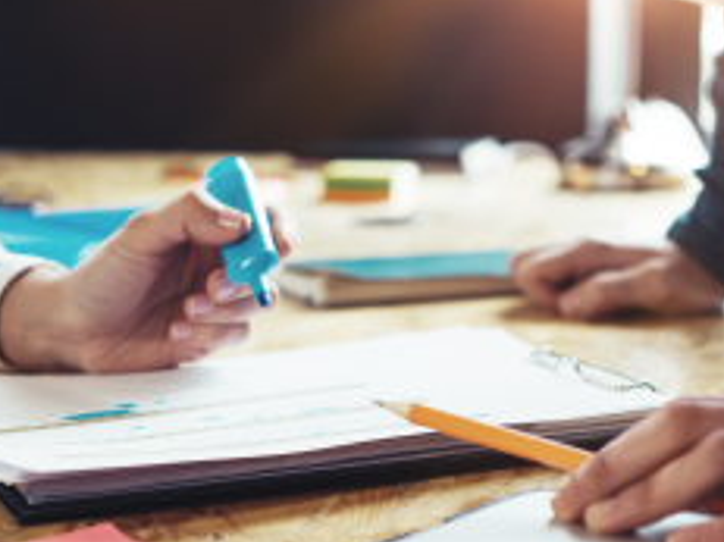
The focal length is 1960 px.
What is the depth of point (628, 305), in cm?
109.4
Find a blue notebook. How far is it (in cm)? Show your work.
Location: (399, 277)
Endpoints: (280, 283), (509, 274)
Span in the image = √((509 − 280)² + (283 − 274)²) = 229 px
True span ≈ 13.6 cm
Depth = focal length × true span / span in the image = 1960 × 13.6 / 229 = 116.4 cm
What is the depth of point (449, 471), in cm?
76.6
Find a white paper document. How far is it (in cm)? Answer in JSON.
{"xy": [264, 408], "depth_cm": 81.9}
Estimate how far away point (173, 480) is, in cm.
73.5
